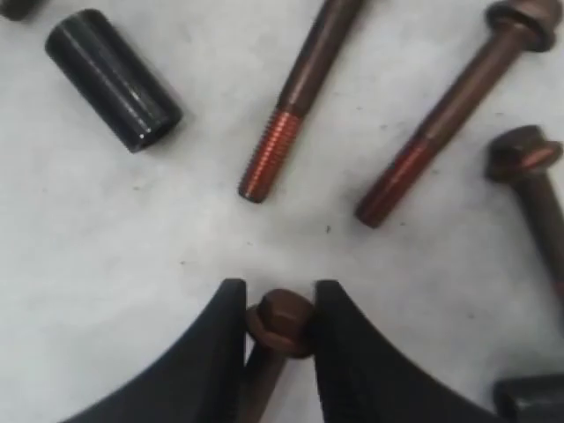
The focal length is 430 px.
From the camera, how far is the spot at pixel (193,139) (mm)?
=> 130
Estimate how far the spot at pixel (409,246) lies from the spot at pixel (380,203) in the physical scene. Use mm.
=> 21
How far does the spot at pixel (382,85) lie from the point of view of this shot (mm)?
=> 131
